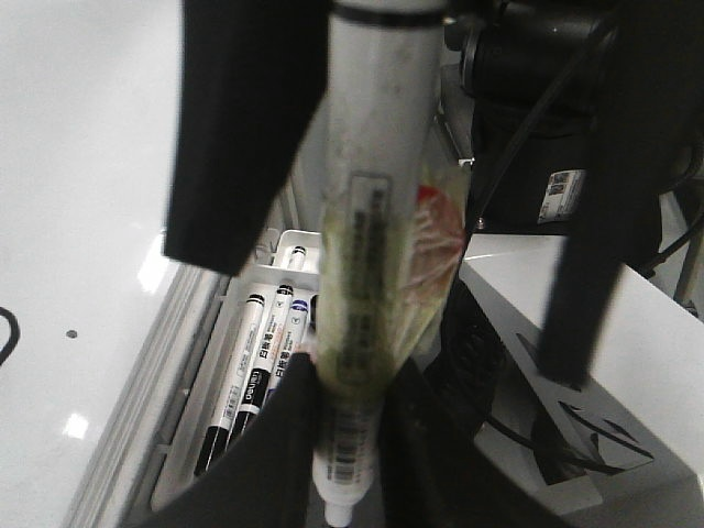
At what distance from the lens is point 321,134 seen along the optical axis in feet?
0.284

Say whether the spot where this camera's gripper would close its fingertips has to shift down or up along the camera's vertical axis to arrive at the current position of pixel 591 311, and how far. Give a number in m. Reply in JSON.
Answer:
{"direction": "up", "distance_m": 0.021}

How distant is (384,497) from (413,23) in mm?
82

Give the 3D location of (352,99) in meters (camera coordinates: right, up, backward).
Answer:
(0.000, 0.020, -0.077)

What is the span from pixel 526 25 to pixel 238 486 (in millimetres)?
324

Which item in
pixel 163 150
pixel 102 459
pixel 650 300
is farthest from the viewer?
pixel 650 300

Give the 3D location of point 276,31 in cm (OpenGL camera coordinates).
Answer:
(-1.0, 2.7, -7.1)

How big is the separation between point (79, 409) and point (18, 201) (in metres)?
0.088

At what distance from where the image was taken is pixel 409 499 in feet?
0.247

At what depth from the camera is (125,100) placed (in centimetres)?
28.3

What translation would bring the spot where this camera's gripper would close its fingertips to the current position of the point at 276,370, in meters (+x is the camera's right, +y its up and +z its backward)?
(-0.055, -0.061, -0.283)

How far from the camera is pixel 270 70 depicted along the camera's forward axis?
73 millimetres

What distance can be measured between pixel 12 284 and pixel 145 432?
0.247 feet

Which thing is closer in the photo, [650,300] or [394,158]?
[394,158]

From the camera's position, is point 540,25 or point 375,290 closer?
point 375,290

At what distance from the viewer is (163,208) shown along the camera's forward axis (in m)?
0.267

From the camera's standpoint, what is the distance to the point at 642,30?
0.071 metres

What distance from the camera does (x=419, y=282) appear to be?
10.2 centimetres

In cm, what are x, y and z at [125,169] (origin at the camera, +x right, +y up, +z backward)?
(-10.9, 3.5, -26.3)

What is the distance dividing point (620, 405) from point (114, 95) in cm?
37.3

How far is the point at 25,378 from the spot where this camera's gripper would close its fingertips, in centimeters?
14.0

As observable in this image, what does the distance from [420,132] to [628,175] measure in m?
0.030

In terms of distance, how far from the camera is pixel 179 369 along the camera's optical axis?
23.0cm

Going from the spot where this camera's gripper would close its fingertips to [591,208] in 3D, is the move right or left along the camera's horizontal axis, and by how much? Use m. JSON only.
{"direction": "right", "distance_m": 0.037}

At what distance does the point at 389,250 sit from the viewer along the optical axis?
0.280 feet

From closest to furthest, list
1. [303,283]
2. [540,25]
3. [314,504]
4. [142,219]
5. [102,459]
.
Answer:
[314,504] → [102,459] → [142,219] → [540,25] → [303,283]
